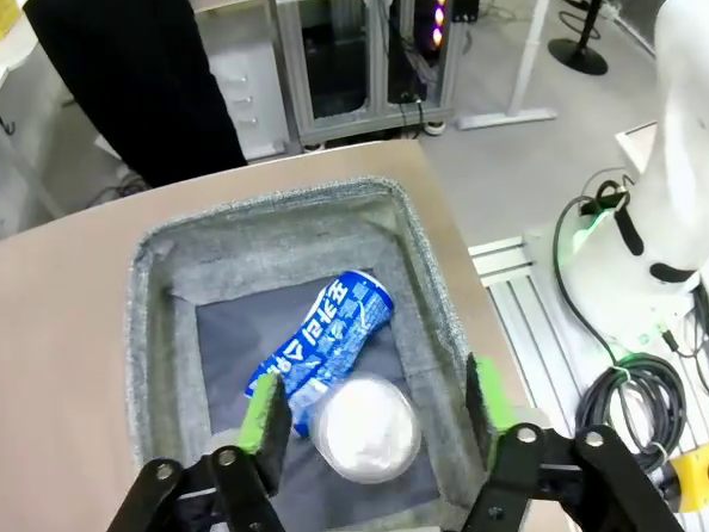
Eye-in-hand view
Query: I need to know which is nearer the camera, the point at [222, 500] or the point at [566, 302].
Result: Looking at the point at [222, 500] and the point at [566, 302], what sits nearer the lens is the point at [222, 500].
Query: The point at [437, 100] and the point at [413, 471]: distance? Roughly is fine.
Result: The Euclidean distance from the point at [437, 100] to the point at [413, 471] measures 153 centimeters.
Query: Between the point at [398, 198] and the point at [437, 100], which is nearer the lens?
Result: From the camera's viewpoint, the closer of the point at [437, 100] and the point at [398, 198] is the point at [398, 198].
